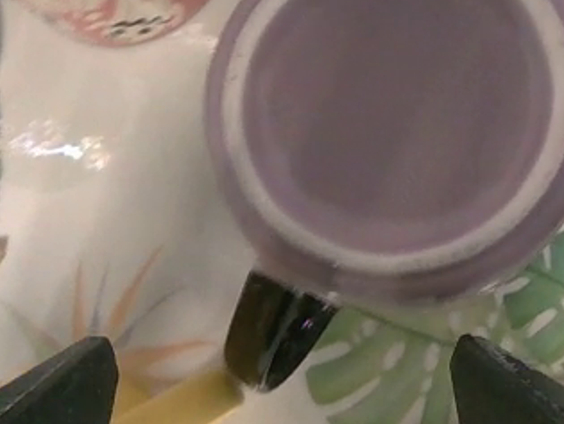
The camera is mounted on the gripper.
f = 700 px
In terms of depth, which comes first from the camera: the spot at pixel 384,52 or the spot at pixel 233,358? the spot at pixel 384,52
Estimate the distance from the camera to the spot at pixel 188,9. roughly 24.5 cm
Need the farther of the spot at pixel 480,199 and the spot at pixel 135,145 from the camera. the spot at pixel 135,145
Estimate the distance from the camera to the spot at pixel 435,269. roughly 13.7 cm
Range to the spot at pixel 265,20? roughly 15.1 cm
How far is the spot at pixel 265,20 to the spot at pixel 135,145? roughly 11.2 cm
